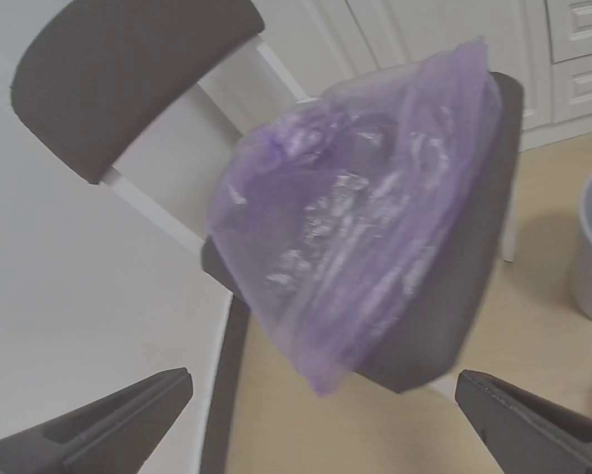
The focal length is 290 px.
Is pixel (242, 96) more distant from the camera than 1 meter?
A) Yes
B) No
B
Distance from pixel (386, 43) to pixel (242, 96)?
A) 0.563 meters
B) 0.361 meters
B
Guess how far pixel (386, 43) is from the lens.
A) 0.127 meters
B) 0.257 meters
C) 0.063 meters
D) 0.518 meters
D
what is distance of pixel (139, 308) to the camera
A) 1.102 meters
B) 0.630 meters
B
If I'm looking through this camera, how far away is pixel (148, 69)?
A) 0.333 meters
B) 0.626 meters
C) 2.207 meters
D) 1.176 meters
A
What distance separates pixel (306, 436) from the camera?
A) 2.393 meters
B) 0.592 meters
C) 1.502 meters
D) 0.943 meters
B
